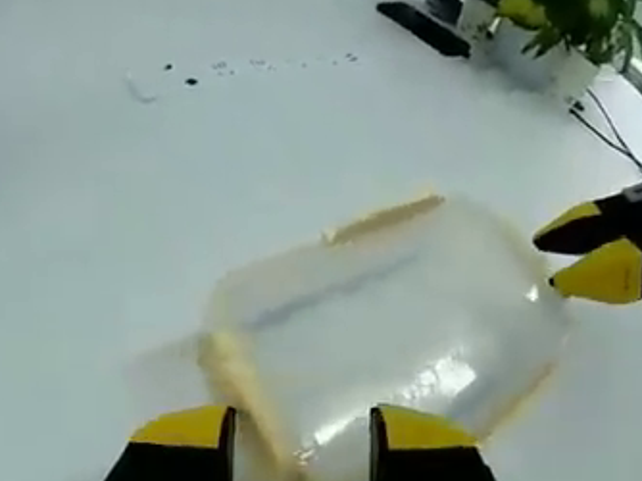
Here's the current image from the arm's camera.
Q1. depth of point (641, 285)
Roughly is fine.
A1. 6 inches

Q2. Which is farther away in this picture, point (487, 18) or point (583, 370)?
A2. point (487, 18)

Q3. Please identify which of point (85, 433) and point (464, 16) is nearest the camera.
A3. point (85, 433)

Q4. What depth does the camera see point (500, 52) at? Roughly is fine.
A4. 24 inches

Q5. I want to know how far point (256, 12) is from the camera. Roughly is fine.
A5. 18 inches

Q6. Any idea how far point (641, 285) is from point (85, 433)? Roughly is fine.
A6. 11 inches

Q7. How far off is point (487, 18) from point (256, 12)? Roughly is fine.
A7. 16 inches

